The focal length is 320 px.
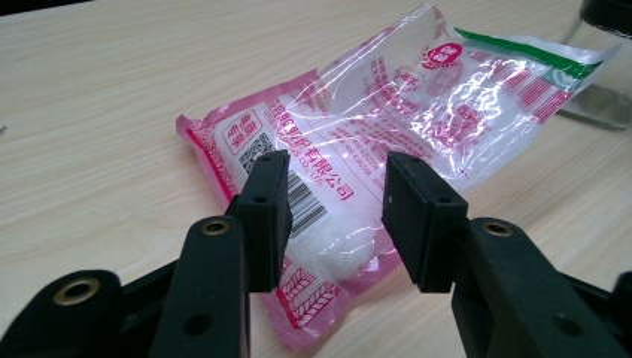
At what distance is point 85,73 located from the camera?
0.897 feet

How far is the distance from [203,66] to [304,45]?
99 mm

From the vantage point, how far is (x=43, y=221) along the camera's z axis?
177 millimetres

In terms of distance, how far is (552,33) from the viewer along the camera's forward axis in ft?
1.15

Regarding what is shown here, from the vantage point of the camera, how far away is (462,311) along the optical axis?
0.07 m

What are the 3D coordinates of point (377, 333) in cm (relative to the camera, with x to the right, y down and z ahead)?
(2.9, 7.0, 14.4)

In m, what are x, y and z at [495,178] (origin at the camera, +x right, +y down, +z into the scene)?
(0.118, 0.000, 0.209)

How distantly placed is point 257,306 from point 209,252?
0.10m

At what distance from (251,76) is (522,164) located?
21.9cm

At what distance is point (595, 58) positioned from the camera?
17.4cm

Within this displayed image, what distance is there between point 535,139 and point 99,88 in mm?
342

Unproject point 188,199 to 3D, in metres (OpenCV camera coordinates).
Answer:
(-0.074, 0.012, 0.191)

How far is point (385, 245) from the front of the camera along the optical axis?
149 mm

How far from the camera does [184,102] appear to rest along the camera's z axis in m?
0.25

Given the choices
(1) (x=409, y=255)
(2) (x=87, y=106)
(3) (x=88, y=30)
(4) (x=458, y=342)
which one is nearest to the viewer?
(1) (x=409, y=255)

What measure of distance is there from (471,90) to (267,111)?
4.56 inches

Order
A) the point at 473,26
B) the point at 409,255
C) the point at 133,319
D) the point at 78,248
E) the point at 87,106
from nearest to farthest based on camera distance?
the point at 133,319 < the point at 409,255 < the point at 78,248 < the point at 87,106 < the point at 473,26

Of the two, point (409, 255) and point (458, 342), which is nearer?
point (409, 255)

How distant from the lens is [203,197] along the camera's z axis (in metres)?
0.19

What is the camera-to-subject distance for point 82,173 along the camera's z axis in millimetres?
201

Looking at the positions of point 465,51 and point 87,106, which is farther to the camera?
point 87,106

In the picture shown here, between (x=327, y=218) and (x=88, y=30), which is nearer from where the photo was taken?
(x=327, y=218)

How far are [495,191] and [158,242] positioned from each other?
201 millimetres
